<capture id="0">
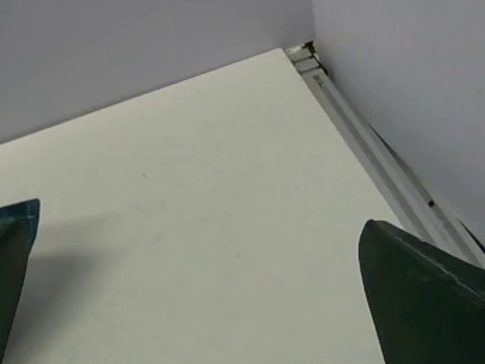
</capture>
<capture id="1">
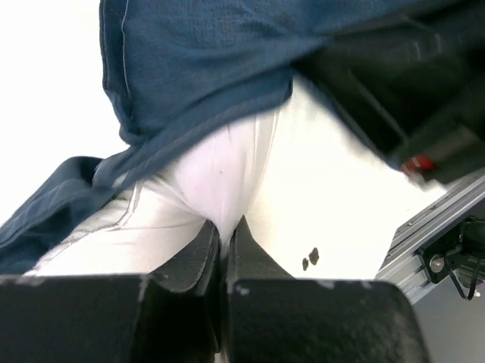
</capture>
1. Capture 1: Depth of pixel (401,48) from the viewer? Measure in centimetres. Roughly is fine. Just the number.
12
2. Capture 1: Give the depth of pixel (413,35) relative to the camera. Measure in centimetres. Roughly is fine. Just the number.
12
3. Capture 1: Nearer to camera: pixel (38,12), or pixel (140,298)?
pixel (140,298)
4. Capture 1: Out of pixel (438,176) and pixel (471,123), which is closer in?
pixel (471,123)
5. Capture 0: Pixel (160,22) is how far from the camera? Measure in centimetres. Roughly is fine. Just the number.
76
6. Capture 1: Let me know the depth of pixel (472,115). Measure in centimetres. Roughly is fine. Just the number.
11
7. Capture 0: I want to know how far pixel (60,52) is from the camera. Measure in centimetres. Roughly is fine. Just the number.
75
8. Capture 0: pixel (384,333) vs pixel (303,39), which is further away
pixel (303,39)
